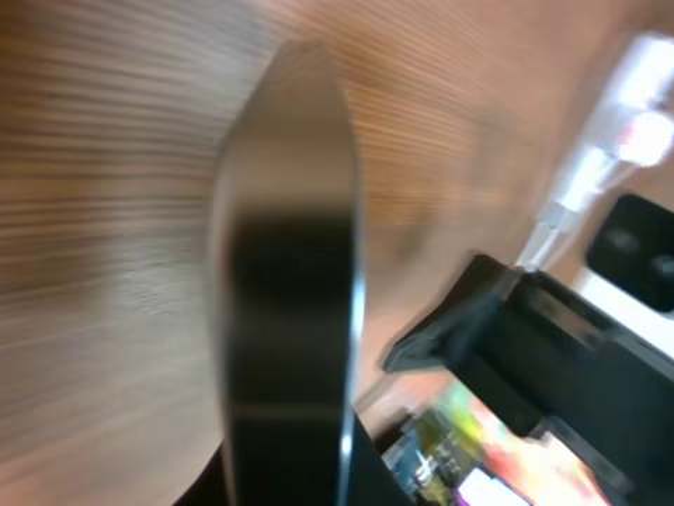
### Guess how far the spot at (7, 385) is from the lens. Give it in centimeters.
11.3 cm

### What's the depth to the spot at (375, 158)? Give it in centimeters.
19.0 cm

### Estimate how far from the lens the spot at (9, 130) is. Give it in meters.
0.081 m

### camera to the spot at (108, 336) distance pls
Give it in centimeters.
13.1 cm

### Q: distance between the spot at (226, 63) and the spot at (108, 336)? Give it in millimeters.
85 mm

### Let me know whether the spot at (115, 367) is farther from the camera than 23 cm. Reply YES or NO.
NO

